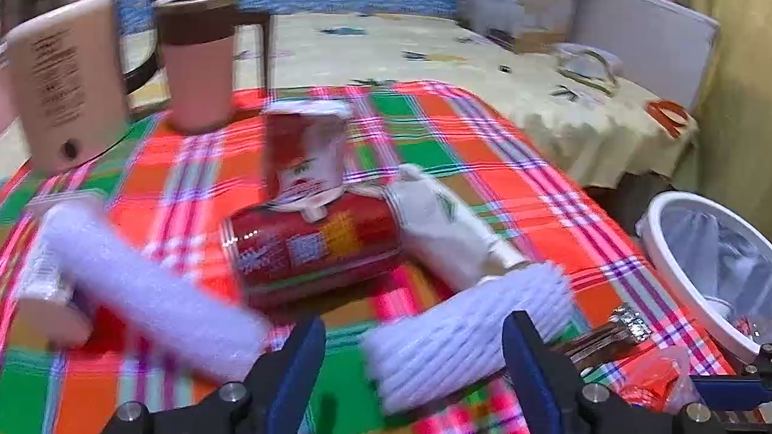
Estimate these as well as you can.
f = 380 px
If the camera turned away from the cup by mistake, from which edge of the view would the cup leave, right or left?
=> left
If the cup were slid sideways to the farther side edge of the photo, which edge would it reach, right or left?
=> right
